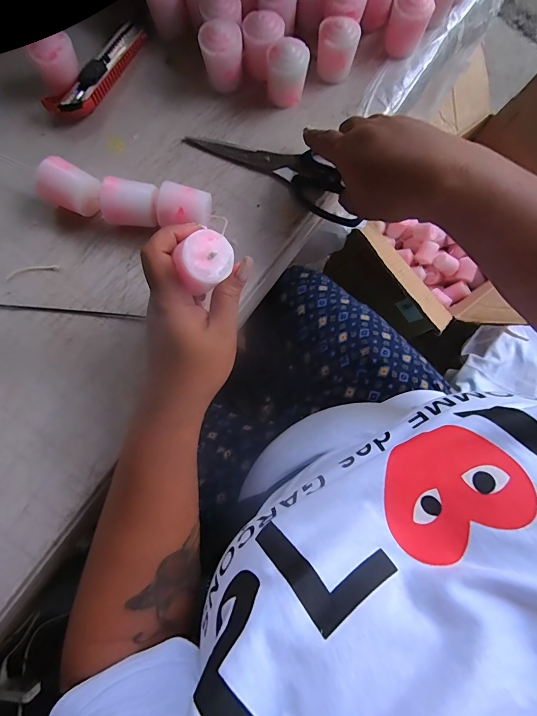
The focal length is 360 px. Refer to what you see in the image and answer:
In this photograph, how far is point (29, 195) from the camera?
0.333 meters

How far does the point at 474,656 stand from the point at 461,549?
4.4 cm

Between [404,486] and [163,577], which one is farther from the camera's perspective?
[163,577]

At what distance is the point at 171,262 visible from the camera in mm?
237

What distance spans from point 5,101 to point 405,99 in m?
0.398

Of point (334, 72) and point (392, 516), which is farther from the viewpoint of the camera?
point (334, 72)

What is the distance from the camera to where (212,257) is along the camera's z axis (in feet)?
0.756

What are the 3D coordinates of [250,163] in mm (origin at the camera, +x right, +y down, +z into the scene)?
(-17, -184, 344)

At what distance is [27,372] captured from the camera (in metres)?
0.305

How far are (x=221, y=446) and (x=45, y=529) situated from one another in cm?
20.2

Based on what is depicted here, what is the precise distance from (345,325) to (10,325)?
1.162 ft

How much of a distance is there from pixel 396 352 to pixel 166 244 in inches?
12.06

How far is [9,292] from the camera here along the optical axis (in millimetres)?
319

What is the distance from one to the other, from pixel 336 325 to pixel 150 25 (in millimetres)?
378

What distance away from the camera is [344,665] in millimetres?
145

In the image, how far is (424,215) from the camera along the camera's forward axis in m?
0.257

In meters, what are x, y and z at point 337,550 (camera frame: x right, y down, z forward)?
(0.034, 0.095, 0.180)

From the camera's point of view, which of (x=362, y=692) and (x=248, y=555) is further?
(x=248, y=555)

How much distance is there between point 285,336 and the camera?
0.493 meters

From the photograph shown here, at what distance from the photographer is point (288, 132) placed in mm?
348

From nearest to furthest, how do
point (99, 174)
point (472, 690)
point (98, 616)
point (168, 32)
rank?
point (472, 690) → point (98, 616) → point (99, 174) → point (168, 32)

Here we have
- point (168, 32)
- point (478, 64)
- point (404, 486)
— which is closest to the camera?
point (404, 486)

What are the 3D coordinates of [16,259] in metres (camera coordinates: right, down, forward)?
(-0.226, -0.088, 0.326)
